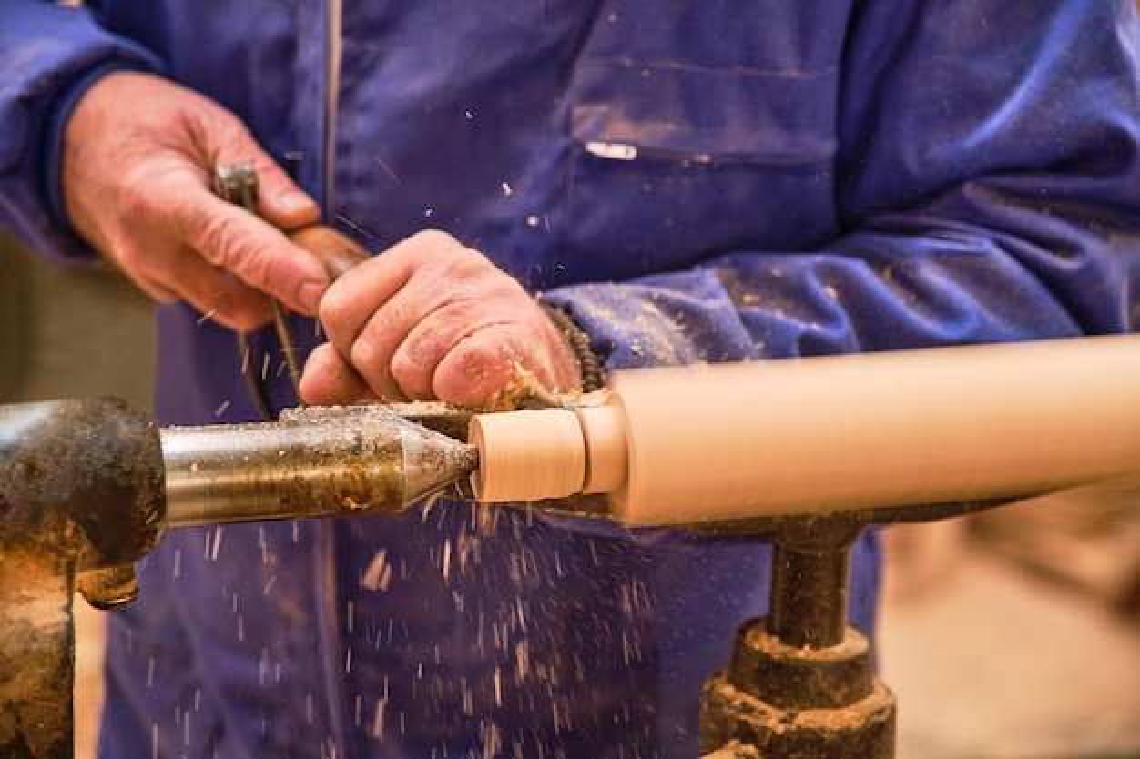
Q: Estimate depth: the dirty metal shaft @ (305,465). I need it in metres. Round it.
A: Roughly 0.81 m from the viewpoint.
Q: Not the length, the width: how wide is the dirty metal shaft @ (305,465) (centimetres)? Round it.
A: About 4 cm.
